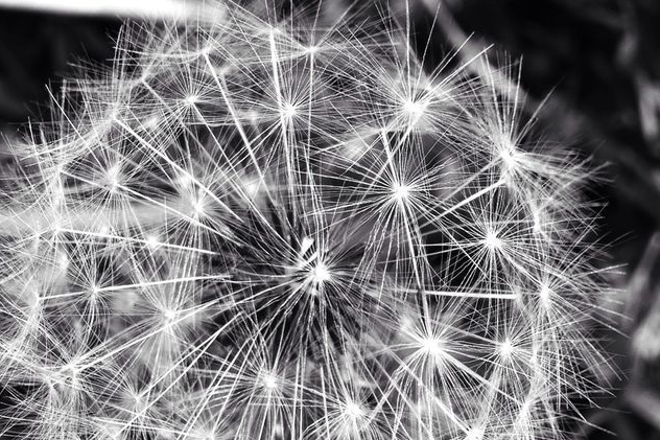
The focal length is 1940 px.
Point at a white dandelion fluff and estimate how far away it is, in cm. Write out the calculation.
Pixel: (287, 309)
Edge pixels: (9, 203), (575, 390)
Size in the image = sqrt((575 - 9)^2 + (390 - 203)^2) = 596 px
Actual size ≈ 4.0 cm
Depth = focal length * actual size / size in the image = 1940 * 4.0 / 596 = 13.0 cm
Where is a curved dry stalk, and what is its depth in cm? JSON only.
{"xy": [5, 1], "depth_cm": 16.4}
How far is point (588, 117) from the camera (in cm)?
16.9
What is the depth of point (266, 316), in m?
0.128
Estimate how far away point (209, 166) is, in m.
0.134
